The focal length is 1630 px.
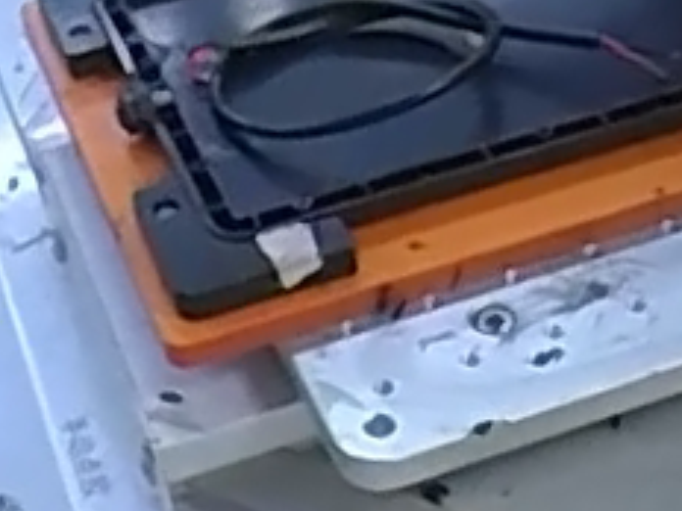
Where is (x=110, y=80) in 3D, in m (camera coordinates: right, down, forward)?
(-0.059, -0.045, 0.420)

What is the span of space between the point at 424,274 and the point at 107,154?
93mm

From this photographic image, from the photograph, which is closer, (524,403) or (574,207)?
(524,403)

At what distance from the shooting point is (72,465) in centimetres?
39.2

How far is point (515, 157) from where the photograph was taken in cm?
37.5

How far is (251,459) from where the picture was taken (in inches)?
14.83

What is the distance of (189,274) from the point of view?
0.356 m

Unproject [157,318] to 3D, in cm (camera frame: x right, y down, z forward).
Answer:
(-4.1, 1.4, 36.0)

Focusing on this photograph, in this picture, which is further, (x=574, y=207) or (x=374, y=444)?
(x=574, y=207)

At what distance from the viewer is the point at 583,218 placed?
374 millimetres

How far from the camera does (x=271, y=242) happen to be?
1.173ft

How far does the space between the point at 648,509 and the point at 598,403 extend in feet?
0.133

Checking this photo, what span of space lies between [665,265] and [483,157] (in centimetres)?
4.8

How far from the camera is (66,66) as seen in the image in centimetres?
42.7

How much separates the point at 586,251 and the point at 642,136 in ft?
0.117

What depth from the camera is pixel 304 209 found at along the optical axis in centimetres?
36.4

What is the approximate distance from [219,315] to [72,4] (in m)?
0.131

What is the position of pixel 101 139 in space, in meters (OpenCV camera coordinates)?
(-0.060, -0.029, 0.410)

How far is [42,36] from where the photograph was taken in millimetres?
448
